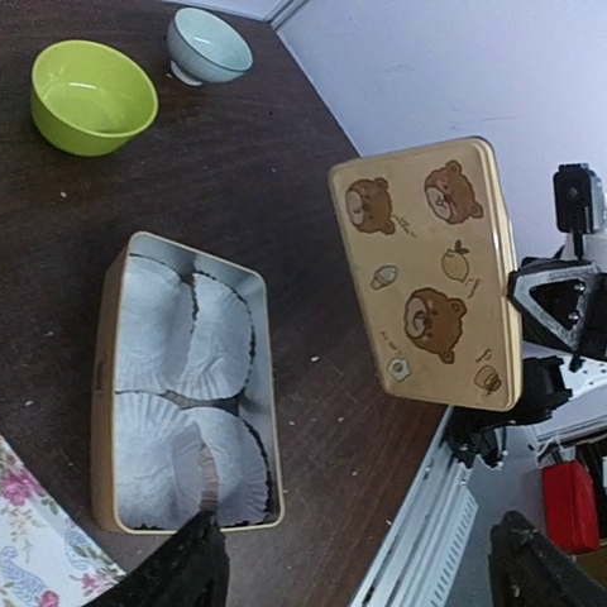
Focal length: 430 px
Specify the displacement of the fingertips to the lid at (x=424, y=220), resolved along the gripper's left-right, up-down and forward-back axes. Report lengths in cm.
3.9cm to the right, 3.4cm up and 19.6cm forward to reach the lid at (x=424, y=220).

how far away is the floral tray at (x=33, y=543) from the camera in this shot
Report lengths in cm.
16.7cm from the camera.

How far away along the pointing direction is the green bowl at (x=95, y=100) from the gripper fingertips, in cm?
Approx. 28.4cm.

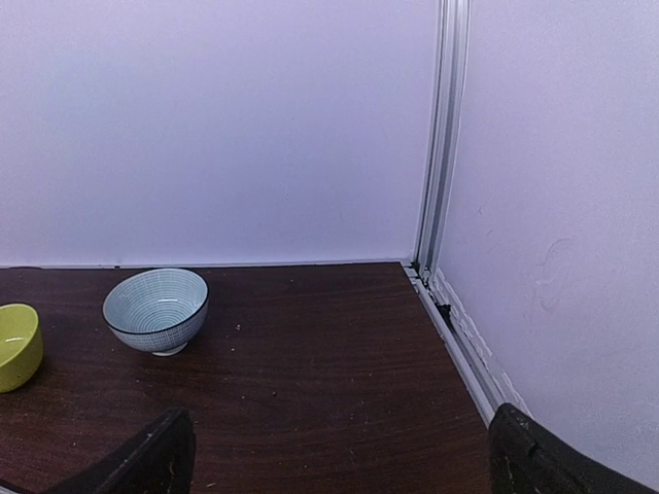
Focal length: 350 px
how far away is the blue bowl at (x=154, y=311) from the camera in this shot
Report lengths in cm.
34.1cm from the camera.

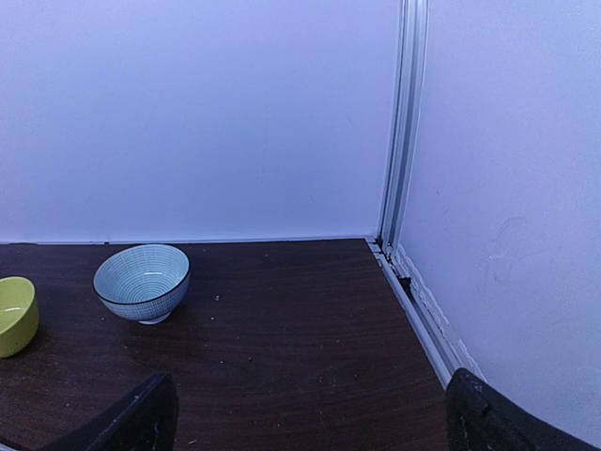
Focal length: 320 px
how far away is the blue bowl at (x=141, y=284) from the camera in this shot
Report lengths in cm.
33.7cm from the camera.

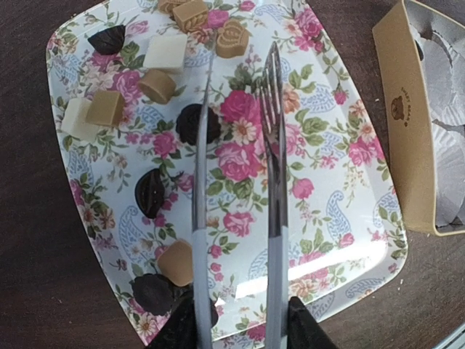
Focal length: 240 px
how far away is the tan chocolate at (x=157, y=85) from the camera in this shot
Report lengths in cm.
14.1cm from the camera.

